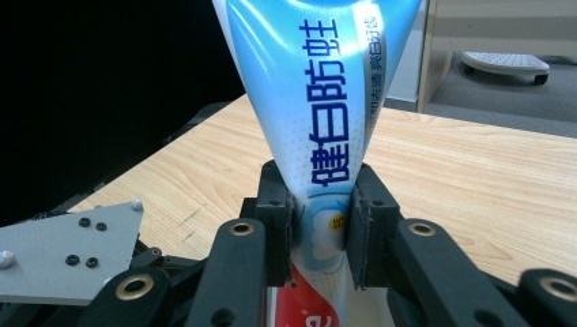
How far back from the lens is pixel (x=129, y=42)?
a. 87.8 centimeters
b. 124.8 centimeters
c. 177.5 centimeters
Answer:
b
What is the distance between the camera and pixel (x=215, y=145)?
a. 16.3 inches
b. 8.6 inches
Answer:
a
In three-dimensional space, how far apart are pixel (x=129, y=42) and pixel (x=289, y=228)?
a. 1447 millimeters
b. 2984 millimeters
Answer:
a
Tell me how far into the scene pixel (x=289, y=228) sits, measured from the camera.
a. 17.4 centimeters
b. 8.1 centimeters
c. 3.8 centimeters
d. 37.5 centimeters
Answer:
b
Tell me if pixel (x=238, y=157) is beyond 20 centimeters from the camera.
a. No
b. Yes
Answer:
b
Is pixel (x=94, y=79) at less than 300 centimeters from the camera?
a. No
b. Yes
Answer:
b
